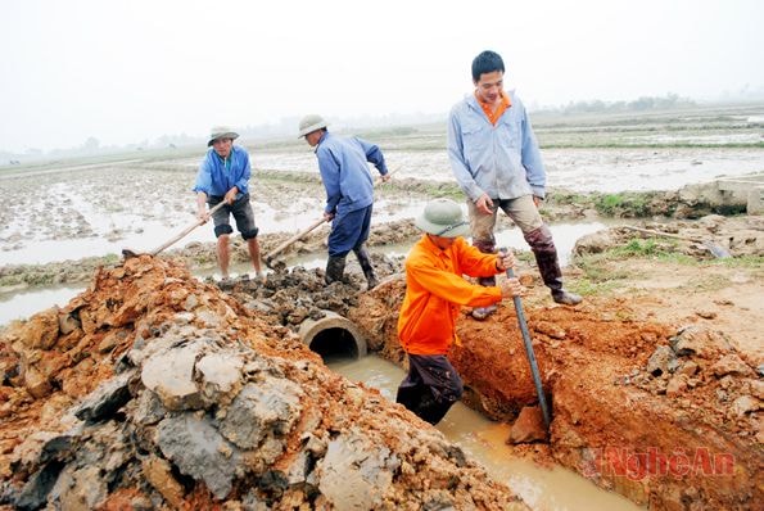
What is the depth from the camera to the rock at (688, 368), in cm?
304.1
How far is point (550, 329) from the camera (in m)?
3.885
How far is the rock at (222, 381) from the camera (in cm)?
238.1
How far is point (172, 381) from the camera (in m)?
2.412
